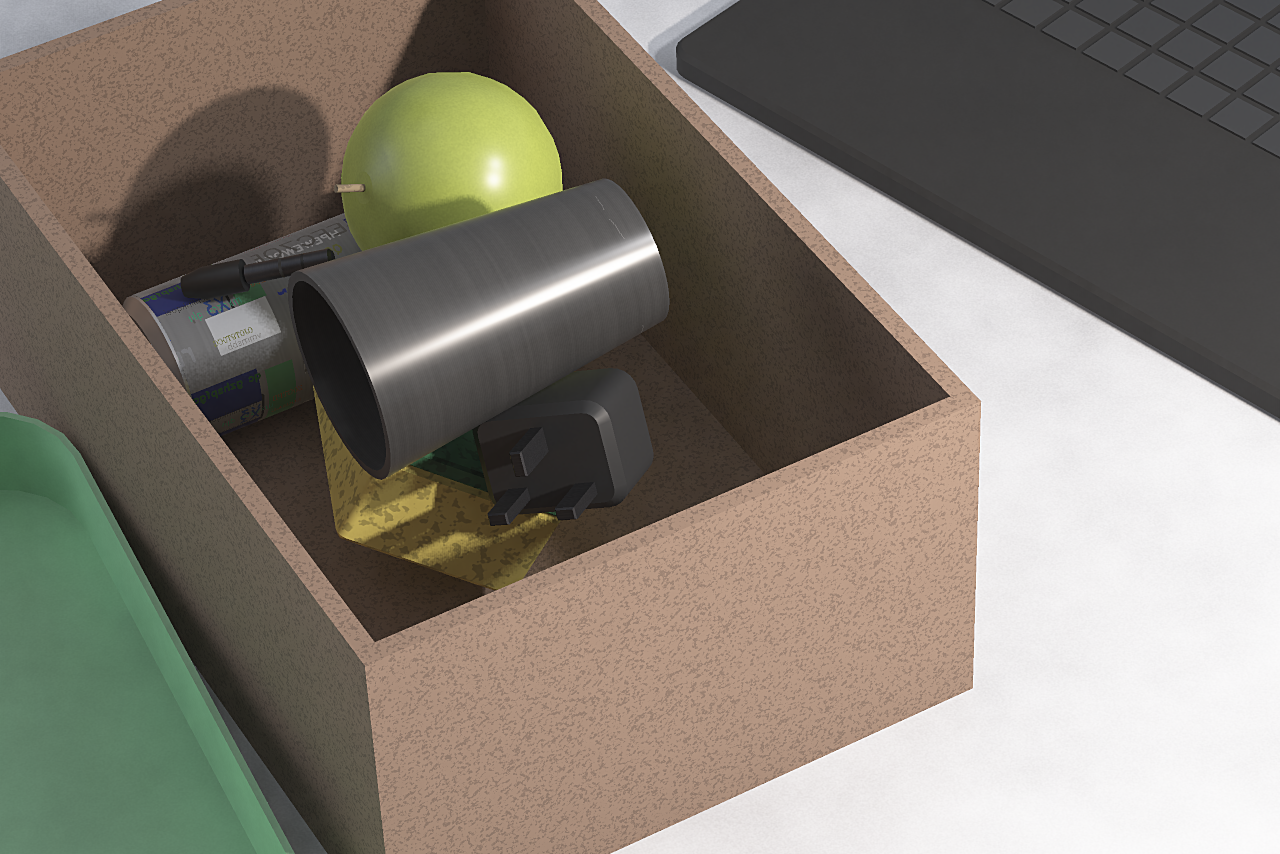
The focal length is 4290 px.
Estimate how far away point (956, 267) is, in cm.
146.2
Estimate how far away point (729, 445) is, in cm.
139.6
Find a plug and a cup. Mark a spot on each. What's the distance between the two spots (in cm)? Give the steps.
Plug: pixel (566, 447), depth ~ 127.6 cm
Cup: pixel (472, 318), depth ~ 124.1 cm
Offset in the image plane ~ 4.6 cm
Depth offset = 127.6 - 124.1 = 3.5 cm
Total distance = sqrt(offset in the image plane**2 + depth offset**2) = sqrt(4.6**2 + 3.5**2) = 5.8 cm
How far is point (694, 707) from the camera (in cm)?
125.2
